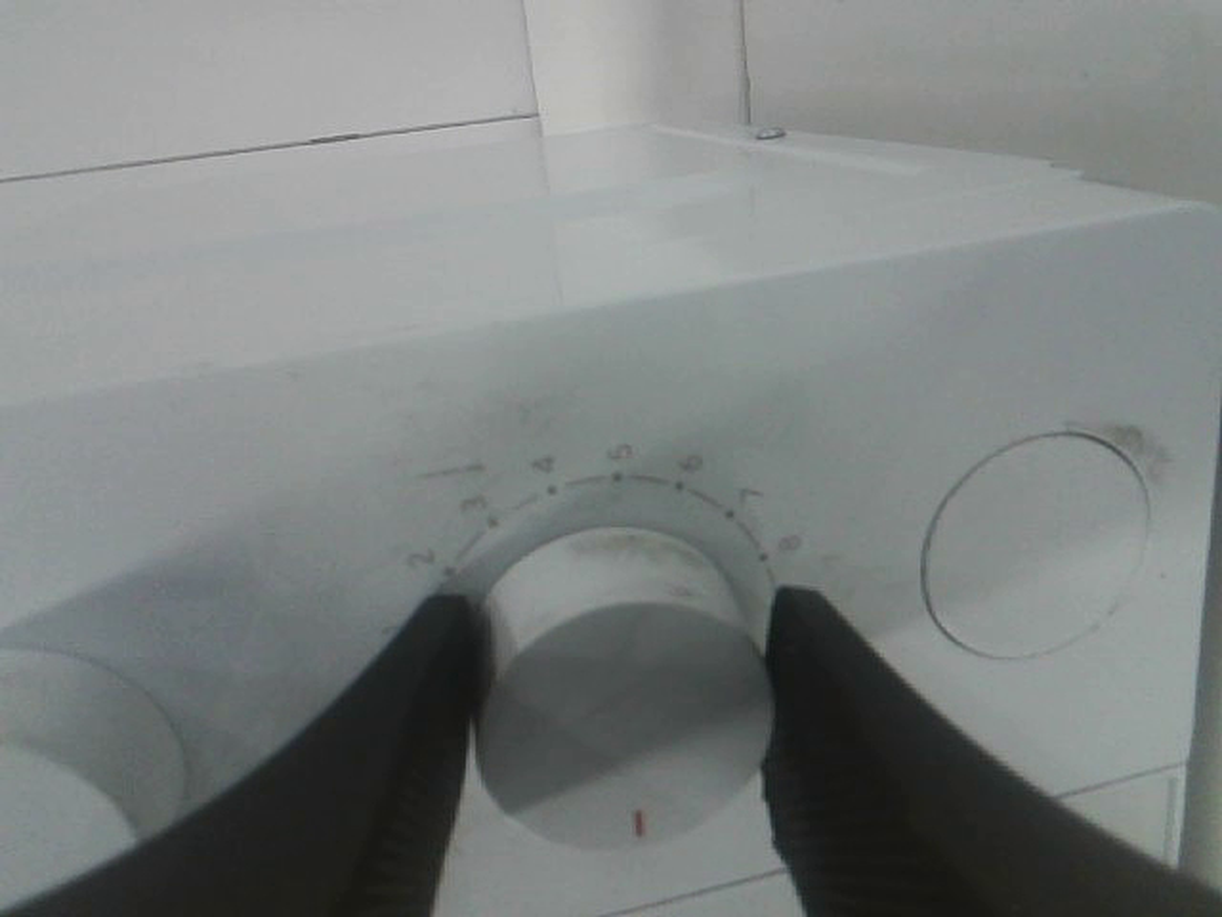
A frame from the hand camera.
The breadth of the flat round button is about 4 centimeters.
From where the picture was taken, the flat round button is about 14 centimeters away.
